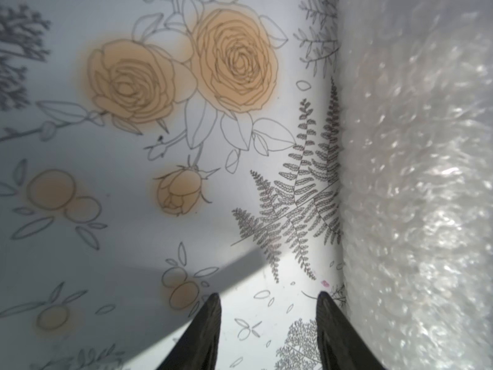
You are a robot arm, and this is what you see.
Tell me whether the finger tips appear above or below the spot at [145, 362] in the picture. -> Above.
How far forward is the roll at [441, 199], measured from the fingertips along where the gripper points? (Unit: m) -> Approx. 0.006 m.
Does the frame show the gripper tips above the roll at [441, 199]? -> No.
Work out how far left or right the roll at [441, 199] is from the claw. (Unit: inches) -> 2.6 in to the right.
